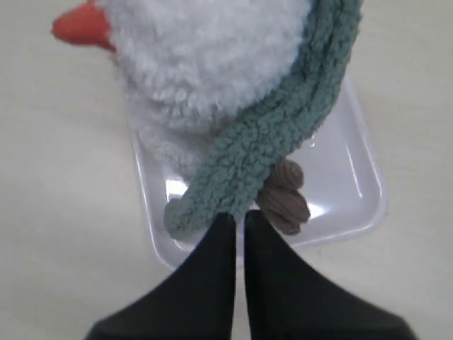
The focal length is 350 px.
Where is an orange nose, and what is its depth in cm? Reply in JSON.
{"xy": [82, 26], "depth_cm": 15.2}
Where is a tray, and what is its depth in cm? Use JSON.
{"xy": [343, 190], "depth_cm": 29.8}
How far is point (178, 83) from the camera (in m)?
0.141
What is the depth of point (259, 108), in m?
0.163
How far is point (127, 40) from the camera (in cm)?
14.4
